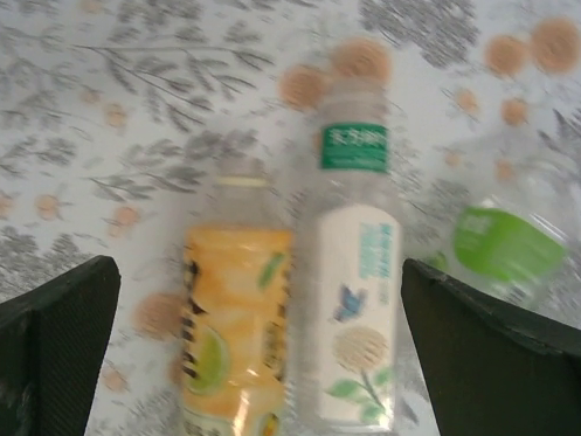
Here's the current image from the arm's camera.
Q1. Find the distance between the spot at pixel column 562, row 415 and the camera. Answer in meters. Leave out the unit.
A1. 0.073

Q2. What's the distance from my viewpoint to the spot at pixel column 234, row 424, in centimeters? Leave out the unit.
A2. 24.4

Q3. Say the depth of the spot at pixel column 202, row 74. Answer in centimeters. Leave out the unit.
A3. 28.4

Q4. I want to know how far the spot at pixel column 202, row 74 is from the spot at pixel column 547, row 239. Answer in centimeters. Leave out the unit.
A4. 23.0

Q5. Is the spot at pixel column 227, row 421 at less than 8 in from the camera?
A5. No

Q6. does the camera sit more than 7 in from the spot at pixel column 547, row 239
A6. Yes

